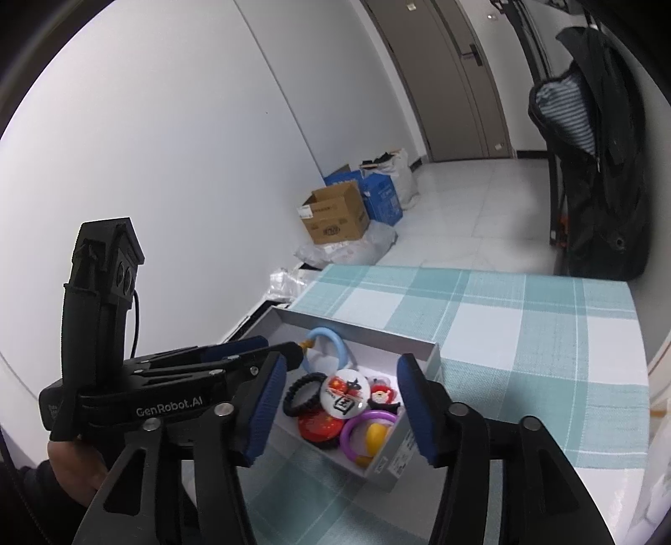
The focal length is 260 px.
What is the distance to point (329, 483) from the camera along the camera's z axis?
0.529 feet

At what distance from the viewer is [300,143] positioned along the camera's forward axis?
3.907ft

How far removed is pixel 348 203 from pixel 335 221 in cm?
10.6

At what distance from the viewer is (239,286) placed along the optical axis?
1.068m

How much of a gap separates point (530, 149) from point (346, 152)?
1.641m

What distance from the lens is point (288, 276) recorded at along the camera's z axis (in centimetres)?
112.5

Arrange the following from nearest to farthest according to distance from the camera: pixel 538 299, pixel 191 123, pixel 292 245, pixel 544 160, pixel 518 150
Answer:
1. pixel 538 299
2. pixel 191 123
3. pixel 292 245
4. pixel 544 160
5. pixel 518 150

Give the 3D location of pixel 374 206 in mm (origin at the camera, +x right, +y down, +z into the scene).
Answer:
(167, -438, 1274)

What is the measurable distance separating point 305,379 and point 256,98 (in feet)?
4.202

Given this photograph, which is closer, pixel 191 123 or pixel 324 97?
pixel 191 123

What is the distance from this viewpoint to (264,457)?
0.641ft

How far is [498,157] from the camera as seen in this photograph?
1.806 metres

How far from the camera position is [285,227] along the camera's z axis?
1.204m

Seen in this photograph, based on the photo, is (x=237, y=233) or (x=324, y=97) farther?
(x=324, y=97)

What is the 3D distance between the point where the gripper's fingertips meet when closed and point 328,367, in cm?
13.8

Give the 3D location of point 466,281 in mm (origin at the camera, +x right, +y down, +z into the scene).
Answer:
(148, -11, 283)

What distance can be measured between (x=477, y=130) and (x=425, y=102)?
0.548 m

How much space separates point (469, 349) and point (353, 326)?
111 mm

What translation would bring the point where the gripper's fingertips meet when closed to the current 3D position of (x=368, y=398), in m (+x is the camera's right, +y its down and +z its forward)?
(0.020, 0.048, 0.062)

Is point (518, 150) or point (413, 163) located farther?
point (413, 163)

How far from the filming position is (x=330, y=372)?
253 mm

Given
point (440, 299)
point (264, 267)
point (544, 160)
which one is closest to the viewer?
point (440, 299)

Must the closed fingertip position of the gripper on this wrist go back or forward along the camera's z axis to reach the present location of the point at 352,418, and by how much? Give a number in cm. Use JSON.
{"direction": "forward", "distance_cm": 5.9}

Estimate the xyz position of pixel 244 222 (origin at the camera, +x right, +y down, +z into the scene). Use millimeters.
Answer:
(-423, -299, 1041)

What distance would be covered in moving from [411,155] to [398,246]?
55.90 inches

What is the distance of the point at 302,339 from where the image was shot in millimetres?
278

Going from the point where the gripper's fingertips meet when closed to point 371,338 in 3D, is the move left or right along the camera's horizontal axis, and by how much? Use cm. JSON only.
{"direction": "right", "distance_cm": 2.2}
